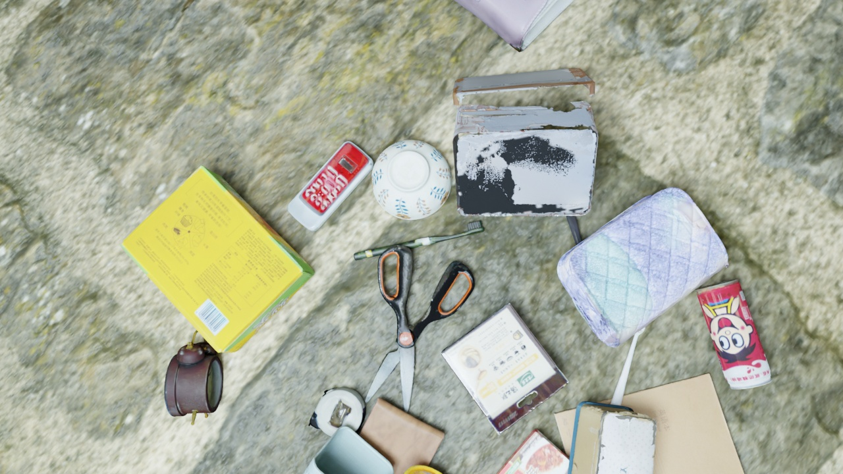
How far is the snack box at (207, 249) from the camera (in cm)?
82.8
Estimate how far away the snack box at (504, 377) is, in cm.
79.0
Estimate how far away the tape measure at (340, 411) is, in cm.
80.6
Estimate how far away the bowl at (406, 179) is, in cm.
83.1
